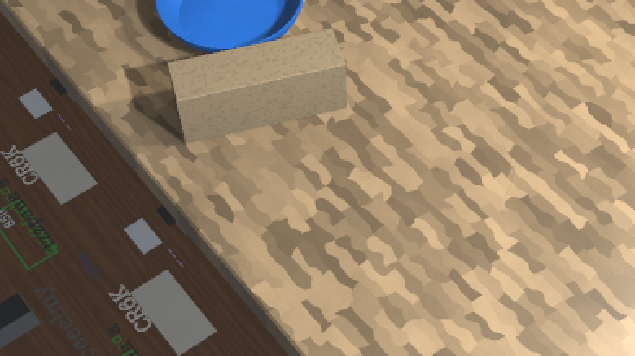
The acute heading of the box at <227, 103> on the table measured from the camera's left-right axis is 15°.
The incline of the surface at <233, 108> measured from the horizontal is 90°.
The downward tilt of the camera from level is 54°.
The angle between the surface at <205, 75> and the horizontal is 0°.
